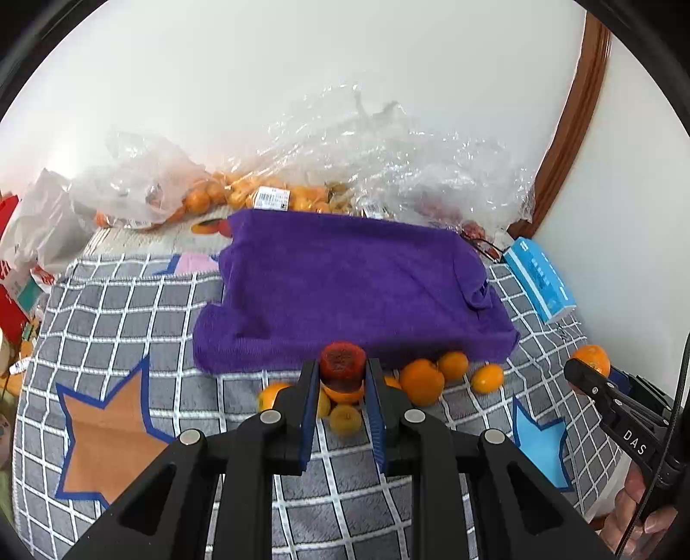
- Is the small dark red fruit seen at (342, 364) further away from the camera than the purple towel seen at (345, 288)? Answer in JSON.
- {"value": false}
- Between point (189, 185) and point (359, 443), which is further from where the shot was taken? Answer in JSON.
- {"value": "point (189, 185)"}
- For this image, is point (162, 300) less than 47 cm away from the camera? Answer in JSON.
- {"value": true}
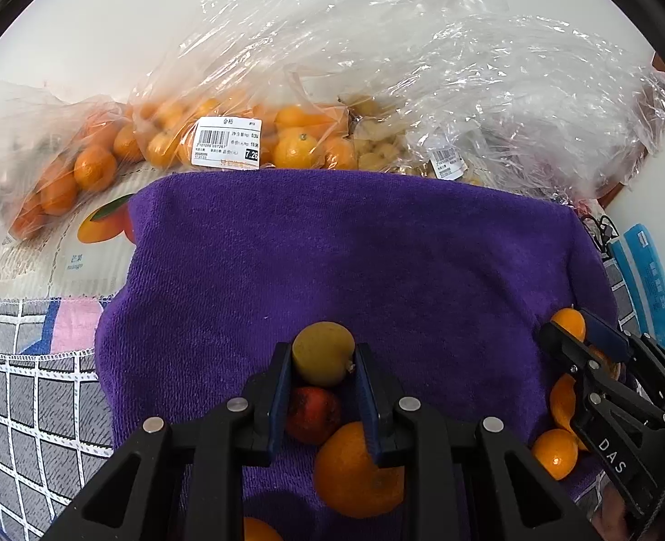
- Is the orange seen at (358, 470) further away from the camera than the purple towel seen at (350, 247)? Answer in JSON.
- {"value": false}
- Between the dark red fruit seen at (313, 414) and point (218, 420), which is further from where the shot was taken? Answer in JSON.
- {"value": "dark red fruit seen at (313, 414)"}
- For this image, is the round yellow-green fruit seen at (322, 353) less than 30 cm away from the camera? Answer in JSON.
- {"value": true}
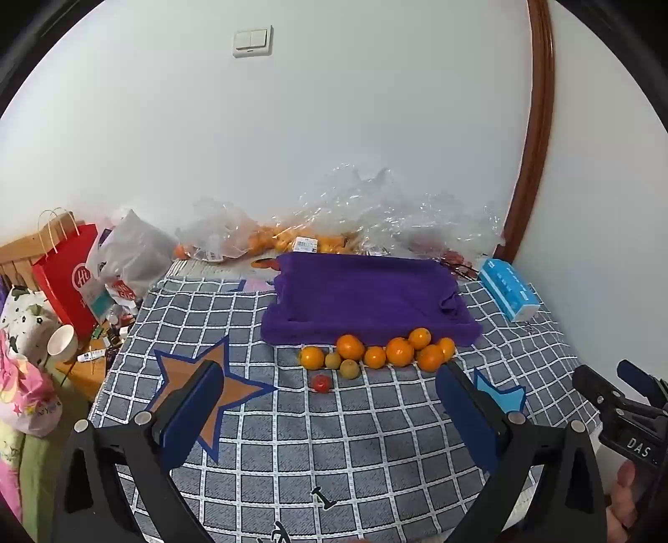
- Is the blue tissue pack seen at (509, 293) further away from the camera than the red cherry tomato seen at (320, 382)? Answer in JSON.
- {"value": true}
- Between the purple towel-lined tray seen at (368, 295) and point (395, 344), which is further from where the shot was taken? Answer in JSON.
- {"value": "purple towel-lined tray seen at (368, 295)"}
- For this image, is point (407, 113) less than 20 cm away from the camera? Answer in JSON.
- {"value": false}
